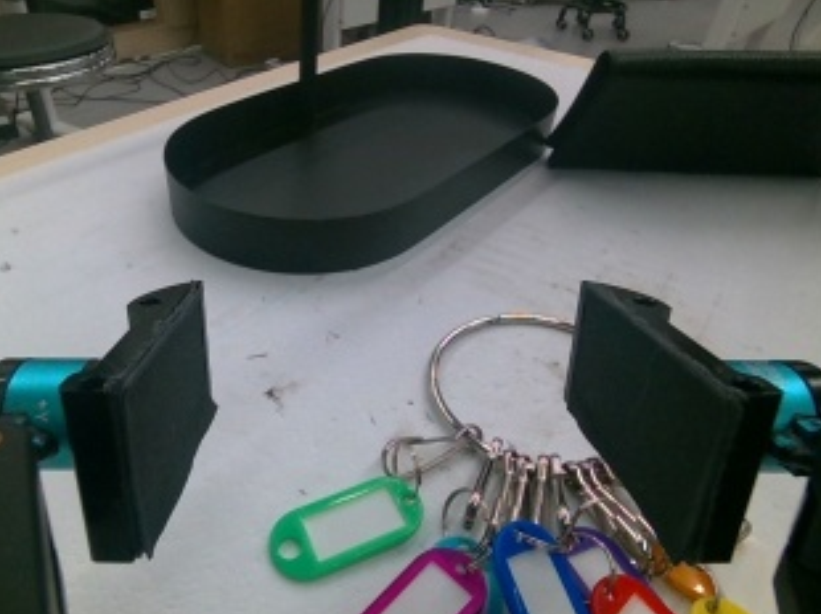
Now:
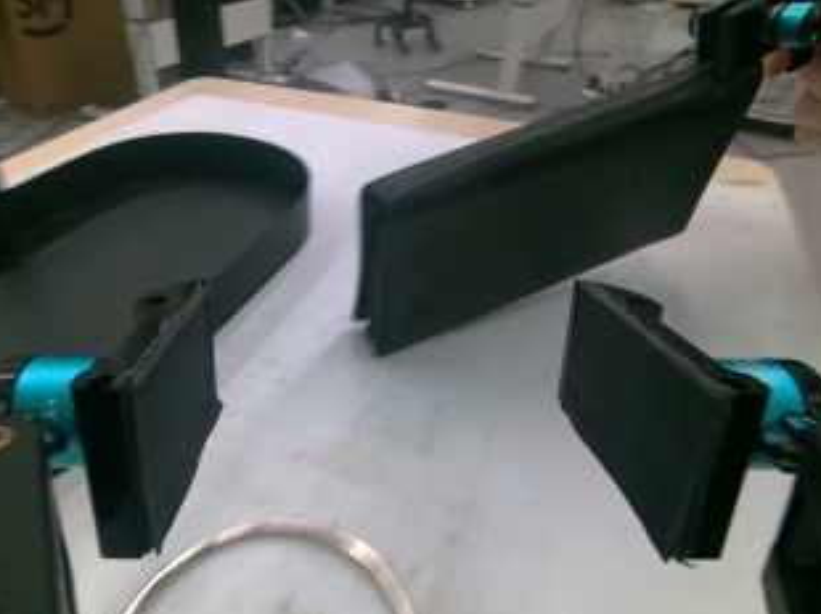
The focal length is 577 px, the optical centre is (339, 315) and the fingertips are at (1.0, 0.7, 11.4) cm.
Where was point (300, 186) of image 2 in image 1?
[539, 111]
